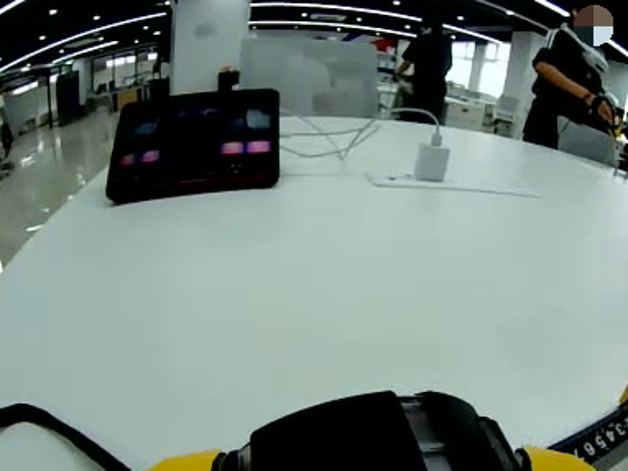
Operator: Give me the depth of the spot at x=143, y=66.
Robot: Estimated at 4.288 m.
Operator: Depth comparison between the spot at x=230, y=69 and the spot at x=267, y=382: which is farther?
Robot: It's the spot at x=230, y=69.
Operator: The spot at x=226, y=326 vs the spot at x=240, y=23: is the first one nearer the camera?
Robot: Yes.
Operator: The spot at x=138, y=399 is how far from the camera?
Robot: The spot at x=138, y=399 sits about 0.160 m away.
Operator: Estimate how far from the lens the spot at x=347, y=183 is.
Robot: Roughly 0.464 m from the viewpoint.
